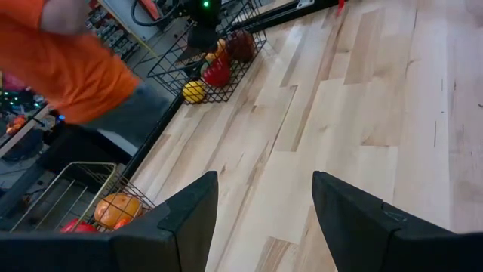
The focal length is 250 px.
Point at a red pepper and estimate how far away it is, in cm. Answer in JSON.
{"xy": [216, 72], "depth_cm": 59.3}
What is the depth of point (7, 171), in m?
2.97
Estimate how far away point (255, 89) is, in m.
0.54
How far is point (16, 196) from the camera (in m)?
2.75
